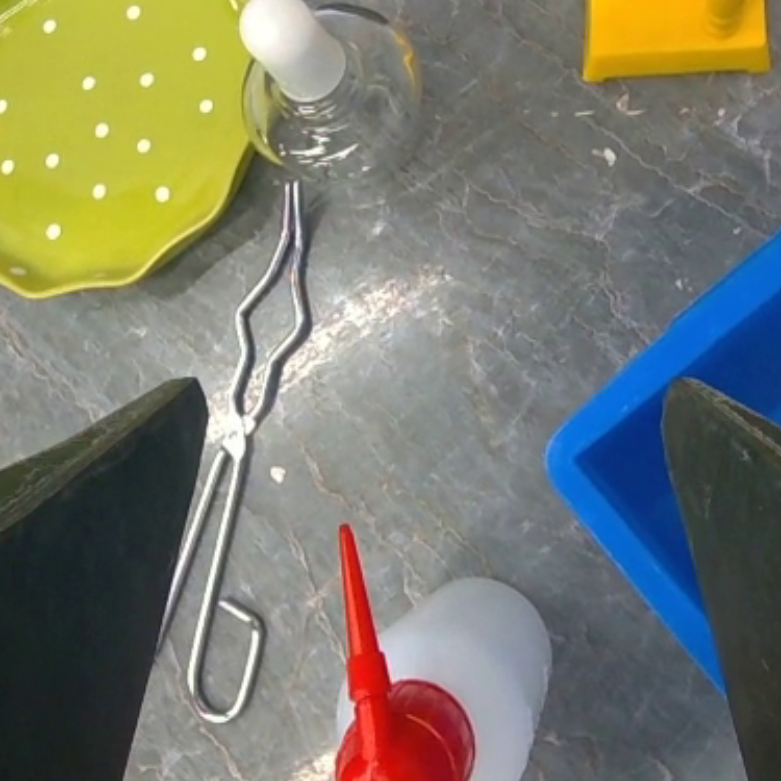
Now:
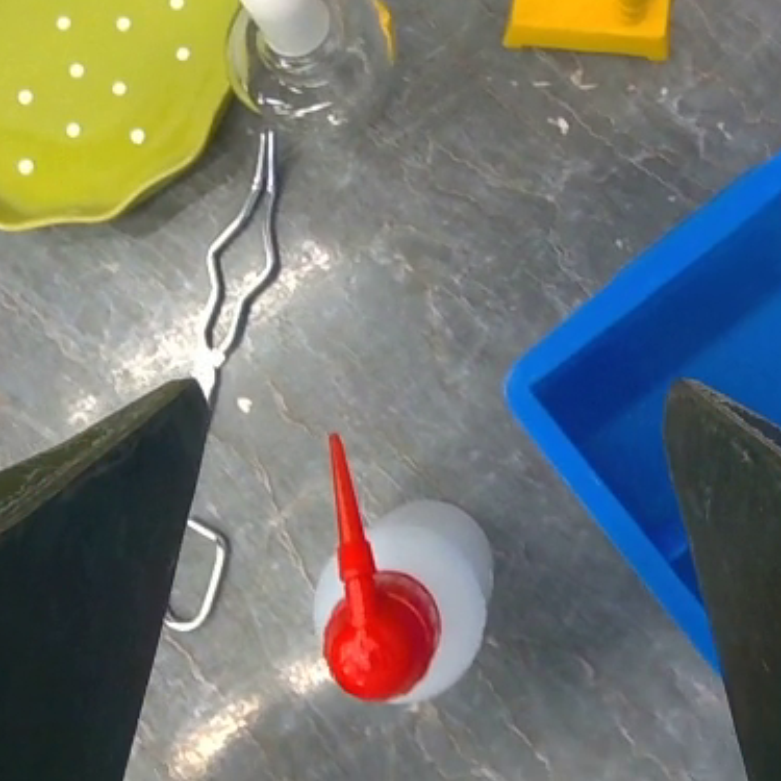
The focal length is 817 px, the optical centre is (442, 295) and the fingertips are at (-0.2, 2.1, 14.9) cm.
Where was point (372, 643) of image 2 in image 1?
[384, 779]
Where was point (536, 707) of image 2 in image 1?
out of view
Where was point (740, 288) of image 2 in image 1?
out of view
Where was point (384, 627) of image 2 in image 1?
[399, 759]
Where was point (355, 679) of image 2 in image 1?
out of view
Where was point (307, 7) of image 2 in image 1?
[318, 48]
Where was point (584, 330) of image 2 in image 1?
[642, 384]
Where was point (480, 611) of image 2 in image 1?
[525, 720]
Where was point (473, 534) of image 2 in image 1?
[522, 622]
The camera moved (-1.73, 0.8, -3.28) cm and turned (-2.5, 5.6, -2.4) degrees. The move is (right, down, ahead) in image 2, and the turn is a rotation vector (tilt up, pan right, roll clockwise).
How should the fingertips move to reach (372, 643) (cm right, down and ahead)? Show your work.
In image 1: (384, 779)
Lens distortion: small
Corrected for the turn = (384, 779) rotated by (2.5, -5.6, 2.4) degrees = (286, 733)
Parallax in y = 733 - 643 = 90 px
Pixels from centre = 733 - 295 = 438 px
Depth = (focal length · move down - pixels from centre · move ahead) / parallax = (817 · 0.8 - 438 · (-3.28)) / 90 = (653.6 - (-1436.64)) / 90 = 2090.24 / 90 = 23.2 cm
Right of the camera = (x - centre x) · depth / focal length = (372 - 442) · 23.2 / 817 = -2.0 cm
Down from the camera = (y - centre y) · depth / focal length = (643 - 295) · 23.2 / 817 = 9.9 cm
Offset = (right, down, depth) - fingertips = (-2.0, 9.9, 23.2) - (-0.2, 2.1, 14.9) = (-1.8, 7.8, 8.3) cm
Is that point where the fingertips would close? no
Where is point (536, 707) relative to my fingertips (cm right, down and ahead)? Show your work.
In image 1: out of view, so can't triangulate
Estimated depth ≈ 35.6 cm
Right of the camera = (x - centre x) · depth / focal length = (536 - 442) · 35.6 / 817 = 4.1 cm
Down from the camera = (y - centre y) · depth / focal length = (707 - 295) · 35.6 / 817 = 18.0 cm
Offset = (right, down, depth) - fingertips = (4.1, 18.0, 35.6) - (-0.2, 2.1, 14.9) = (4.3, 15.9, 20.7) cm
Is that point where the fingertips would close? no
